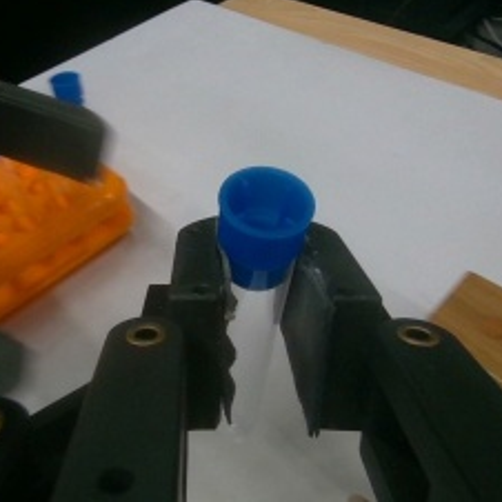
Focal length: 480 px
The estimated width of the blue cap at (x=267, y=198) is 1.3 cm.
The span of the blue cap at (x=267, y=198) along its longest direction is 1.9 cm.
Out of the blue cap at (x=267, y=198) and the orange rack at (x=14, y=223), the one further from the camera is the orange rack.
